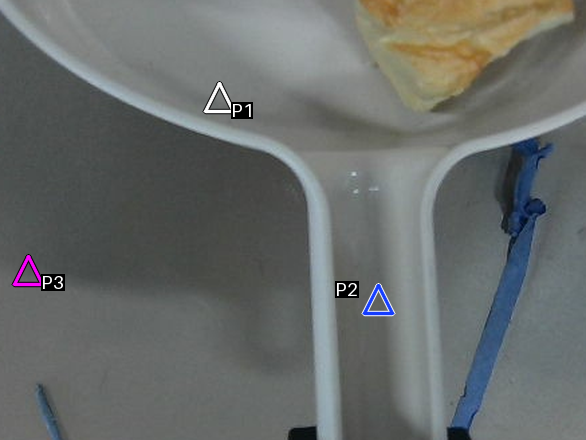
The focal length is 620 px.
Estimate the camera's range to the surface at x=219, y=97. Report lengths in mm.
200
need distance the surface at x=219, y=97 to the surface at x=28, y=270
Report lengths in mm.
104
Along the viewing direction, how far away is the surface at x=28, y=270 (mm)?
240
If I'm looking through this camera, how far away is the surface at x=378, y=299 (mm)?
145
